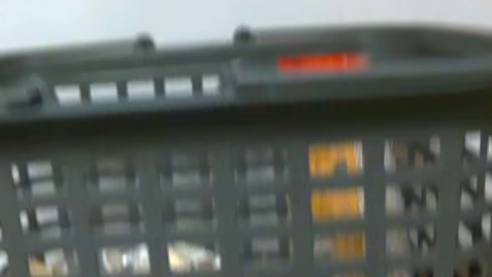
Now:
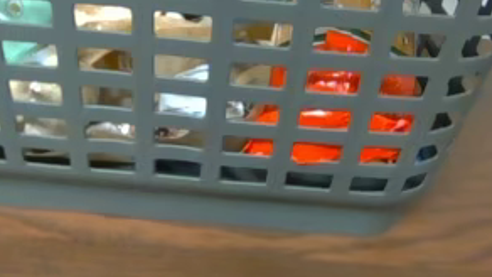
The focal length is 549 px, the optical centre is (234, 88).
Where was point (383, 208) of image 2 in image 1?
out of view
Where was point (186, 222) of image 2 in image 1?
out of view
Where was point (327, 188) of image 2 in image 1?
out of view
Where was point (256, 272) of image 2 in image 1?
out of view
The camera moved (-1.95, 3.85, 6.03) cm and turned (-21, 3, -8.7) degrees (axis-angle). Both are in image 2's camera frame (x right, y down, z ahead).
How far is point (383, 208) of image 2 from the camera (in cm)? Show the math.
In image 1: out of view, so can't triangulate
Estimated depth ~ 32.7 cm
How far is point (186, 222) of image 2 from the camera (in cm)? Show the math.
In image 1: out of view, so can't triangulate
Estimated depth ~ 33.7 cm
